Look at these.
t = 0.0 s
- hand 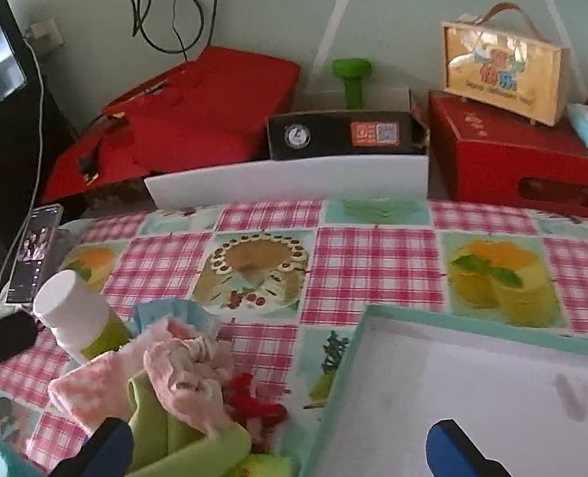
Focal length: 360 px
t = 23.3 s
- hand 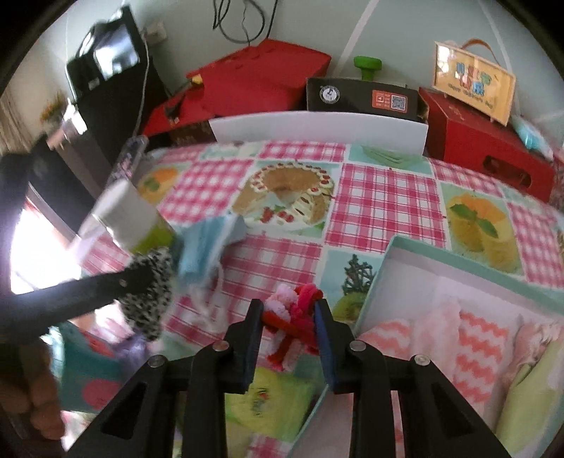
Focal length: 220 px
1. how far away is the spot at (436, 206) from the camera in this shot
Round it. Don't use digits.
Nineteen centimetres.
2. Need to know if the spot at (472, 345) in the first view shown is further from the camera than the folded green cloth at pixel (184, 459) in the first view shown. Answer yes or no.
Yes.
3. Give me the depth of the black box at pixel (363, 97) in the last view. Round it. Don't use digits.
Twenty-six centimetres.
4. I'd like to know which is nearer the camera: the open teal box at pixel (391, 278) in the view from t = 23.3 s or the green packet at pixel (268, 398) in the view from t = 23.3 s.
The green packet.
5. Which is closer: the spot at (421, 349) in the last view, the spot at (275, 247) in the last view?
The spot at (421, 349) in the last view.
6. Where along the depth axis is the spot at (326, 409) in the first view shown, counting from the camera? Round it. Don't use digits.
Twenty centimetres.
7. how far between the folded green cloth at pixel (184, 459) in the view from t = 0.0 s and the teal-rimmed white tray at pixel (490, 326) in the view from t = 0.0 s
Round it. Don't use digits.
Twenty-two centimetres.
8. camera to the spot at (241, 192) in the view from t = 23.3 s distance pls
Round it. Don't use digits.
Twenty-six centimetres.
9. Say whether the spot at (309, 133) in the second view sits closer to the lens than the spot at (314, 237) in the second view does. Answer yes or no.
No.
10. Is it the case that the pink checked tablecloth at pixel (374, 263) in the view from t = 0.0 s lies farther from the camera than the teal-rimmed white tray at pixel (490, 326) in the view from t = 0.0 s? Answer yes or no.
Yes.
